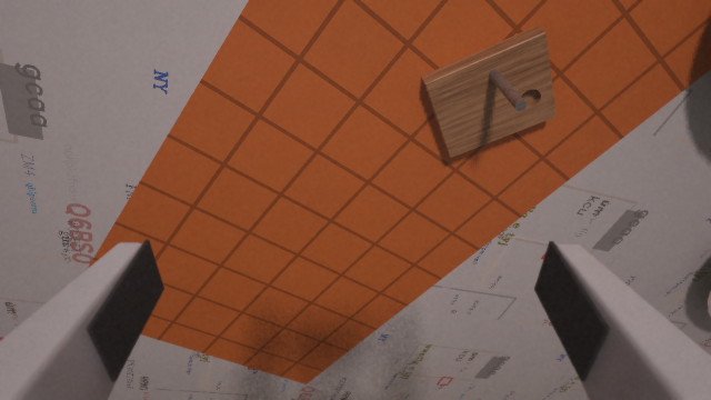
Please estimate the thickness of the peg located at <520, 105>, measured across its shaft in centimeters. 0.6
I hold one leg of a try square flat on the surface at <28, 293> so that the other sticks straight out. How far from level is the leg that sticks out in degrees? 90
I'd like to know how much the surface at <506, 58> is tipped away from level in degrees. 0
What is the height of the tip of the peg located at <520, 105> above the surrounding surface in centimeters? 3.9
